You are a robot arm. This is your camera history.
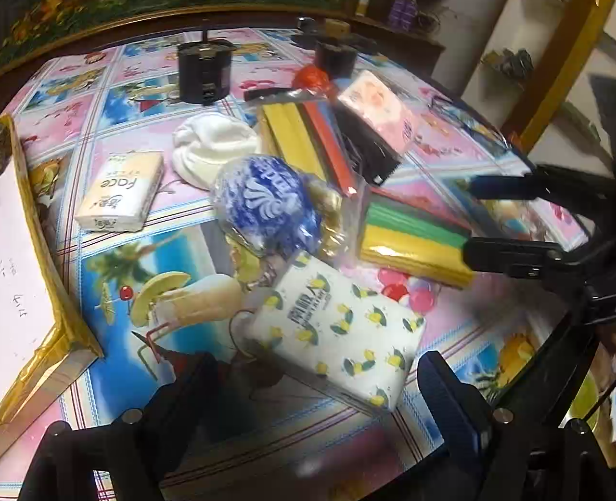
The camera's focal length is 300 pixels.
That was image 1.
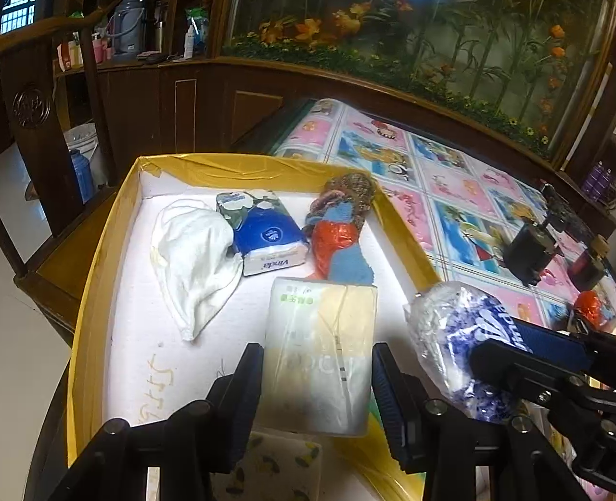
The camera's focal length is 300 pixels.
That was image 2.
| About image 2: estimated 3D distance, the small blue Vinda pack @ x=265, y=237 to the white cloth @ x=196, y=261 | 5.6 cm |
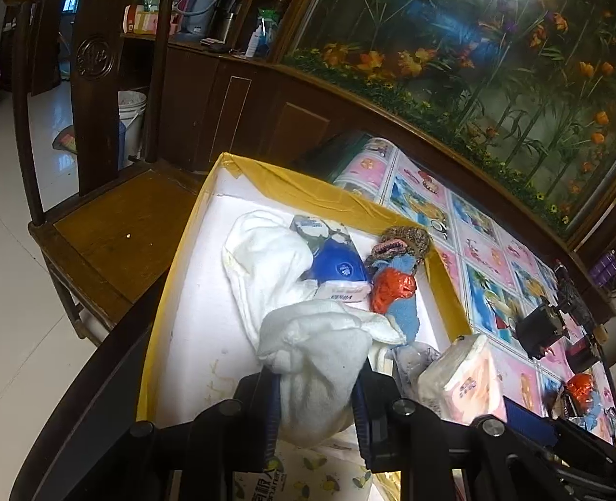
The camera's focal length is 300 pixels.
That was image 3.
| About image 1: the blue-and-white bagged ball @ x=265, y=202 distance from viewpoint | 15.0 cm |
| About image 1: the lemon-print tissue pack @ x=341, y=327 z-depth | 12.6 cm |
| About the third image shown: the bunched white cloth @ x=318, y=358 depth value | 8.6 cm |
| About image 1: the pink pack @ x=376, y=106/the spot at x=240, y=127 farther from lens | the pink pack @ x=376, y=106 |
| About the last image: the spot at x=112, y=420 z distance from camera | 12.0 cm |
